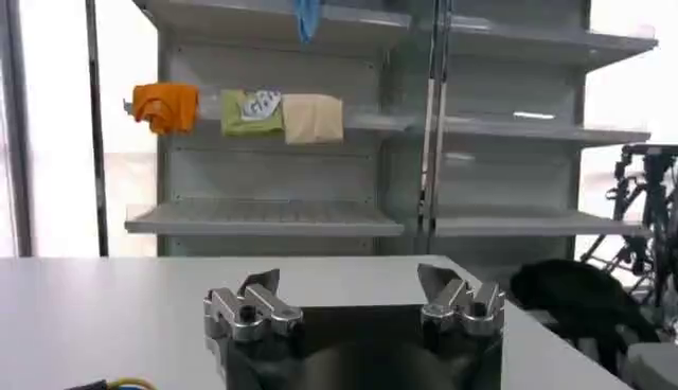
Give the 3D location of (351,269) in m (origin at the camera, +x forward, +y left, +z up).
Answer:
(0.596, -0.014, -0.115)

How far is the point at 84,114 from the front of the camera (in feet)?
5.18

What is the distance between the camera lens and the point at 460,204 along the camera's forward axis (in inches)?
65.00

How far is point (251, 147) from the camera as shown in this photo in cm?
147.2

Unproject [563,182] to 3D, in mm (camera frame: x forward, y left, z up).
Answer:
(1713, -1083, 93)

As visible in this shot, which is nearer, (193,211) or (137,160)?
(193,211)

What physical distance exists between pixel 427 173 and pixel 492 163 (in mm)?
699

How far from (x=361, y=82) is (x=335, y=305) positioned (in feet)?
4.13

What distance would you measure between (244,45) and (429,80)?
2.674 ft

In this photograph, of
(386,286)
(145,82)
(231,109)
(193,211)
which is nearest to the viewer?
(386,286)

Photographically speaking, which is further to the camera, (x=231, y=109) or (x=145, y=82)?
(x=145, y=82)

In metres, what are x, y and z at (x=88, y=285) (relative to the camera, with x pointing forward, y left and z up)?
(0.479, 0.351, -0.115)

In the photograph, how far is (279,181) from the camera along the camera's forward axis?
4.958ft

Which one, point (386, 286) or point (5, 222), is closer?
point (386, 286)

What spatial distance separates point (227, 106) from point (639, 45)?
1522mm

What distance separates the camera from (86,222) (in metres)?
1.65

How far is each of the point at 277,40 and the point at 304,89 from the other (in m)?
0.22

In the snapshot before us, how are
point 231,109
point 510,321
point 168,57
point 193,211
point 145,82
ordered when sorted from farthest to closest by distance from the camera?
point 145,82 → point 168,57 → point 193,211 → point 231,109 → point 510,321

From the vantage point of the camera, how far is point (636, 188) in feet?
5.44

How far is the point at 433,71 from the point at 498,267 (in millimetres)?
1056

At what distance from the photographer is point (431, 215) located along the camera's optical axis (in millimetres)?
1129

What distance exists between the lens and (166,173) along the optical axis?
1442 mm

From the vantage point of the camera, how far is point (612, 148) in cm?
173.6
